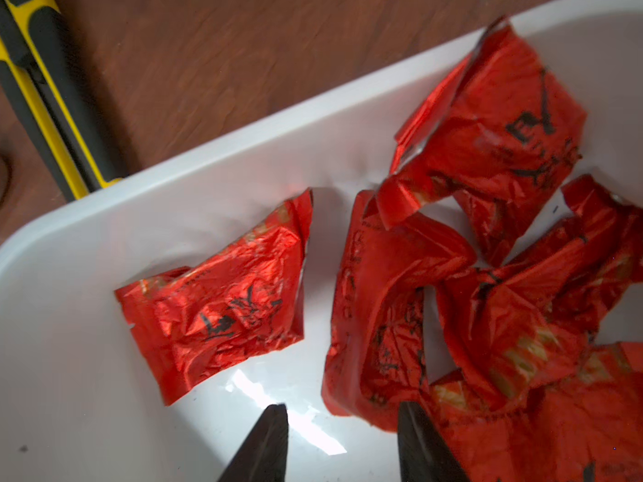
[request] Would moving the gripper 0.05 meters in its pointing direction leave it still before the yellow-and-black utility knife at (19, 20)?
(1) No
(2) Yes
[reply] (2)
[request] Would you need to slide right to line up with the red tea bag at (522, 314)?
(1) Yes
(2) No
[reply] (1)
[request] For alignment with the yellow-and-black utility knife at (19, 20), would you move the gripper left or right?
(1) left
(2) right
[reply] (1)
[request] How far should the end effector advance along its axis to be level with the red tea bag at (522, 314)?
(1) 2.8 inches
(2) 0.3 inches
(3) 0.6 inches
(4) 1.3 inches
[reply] (4)
